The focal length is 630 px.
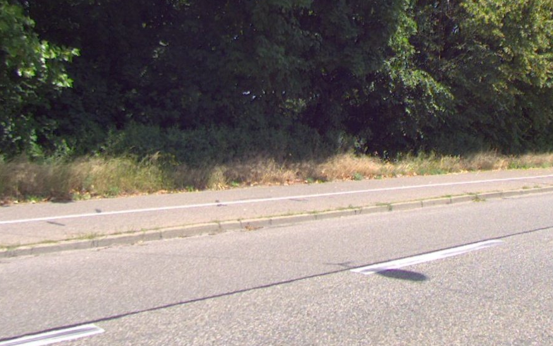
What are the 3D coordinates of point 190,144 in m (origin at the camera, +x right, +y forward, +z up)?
(-1.99, 14.57, 0.63)

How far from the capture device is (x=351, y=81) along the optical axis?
62.1 ft

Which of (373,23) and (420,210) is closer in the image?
(420,210)

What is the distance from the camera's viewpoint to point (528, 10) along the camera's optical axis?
65.3 ft

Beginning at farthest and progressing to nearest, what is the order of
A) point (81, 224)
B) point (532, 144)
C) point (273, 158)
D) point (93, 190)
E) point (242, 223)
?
point (532, 144), point (273, 158), point (93, 190), point (242, 223), point (81, 224)

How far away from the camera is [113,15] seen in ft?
52.2

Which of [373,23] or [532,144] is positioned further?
[532,144]

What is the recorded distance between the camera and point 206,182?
13.4 m

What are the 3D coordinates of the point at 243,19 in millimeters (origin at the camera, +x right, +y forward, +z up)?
(-850, 15975, 3822)

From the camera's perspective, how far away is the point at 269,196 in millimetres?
12301

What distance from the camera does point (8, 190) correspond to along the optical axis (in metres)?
10.8

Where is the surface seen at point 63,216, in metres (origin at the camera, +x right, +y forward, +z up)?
(-3.21, 9.46, -0.62)

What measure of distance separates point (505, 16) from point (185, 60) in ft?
42.0

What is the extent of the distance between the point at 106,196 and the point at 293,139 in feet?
20.1

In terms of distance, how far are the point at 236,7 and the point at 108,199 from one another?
5.83 metres

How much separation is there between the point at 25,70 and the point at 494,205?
10044mm

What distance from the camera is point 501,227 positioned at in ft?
31.7

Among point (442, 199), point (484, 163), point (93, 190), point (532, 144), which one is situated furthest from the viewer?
point (532, 144)

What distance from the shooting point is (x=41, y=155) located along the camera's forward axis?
1337 centimetres

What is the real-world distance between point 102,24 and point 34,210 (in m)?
7.13

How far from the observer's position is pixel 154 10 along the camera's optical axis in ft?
54.9

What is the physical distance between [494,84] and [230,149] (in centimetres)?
929

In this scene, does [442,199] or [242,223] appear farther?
[442,199]
